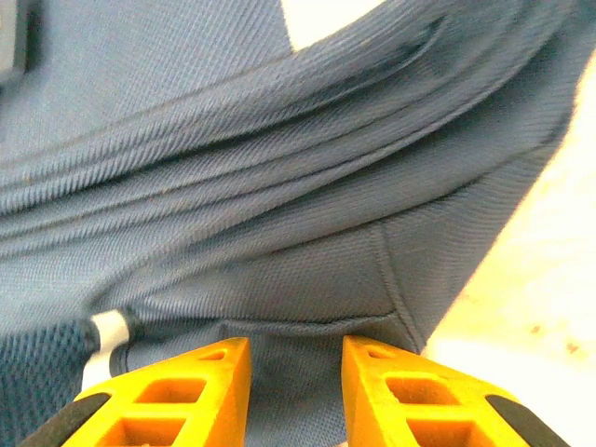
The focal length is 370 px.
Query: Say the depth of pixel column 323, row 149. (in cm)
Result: approx. 8.7 centimetres
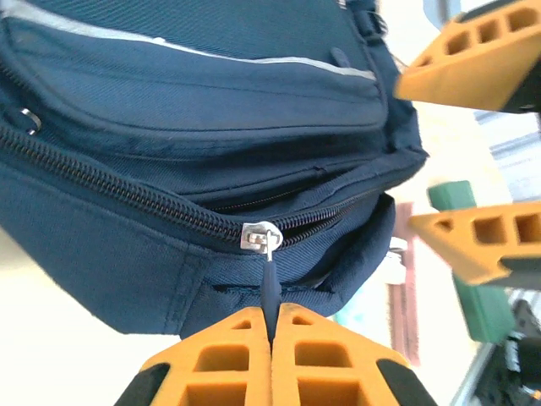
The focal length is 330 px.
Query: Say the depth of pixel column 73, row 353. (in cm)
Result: approx. 17.9 centimetres
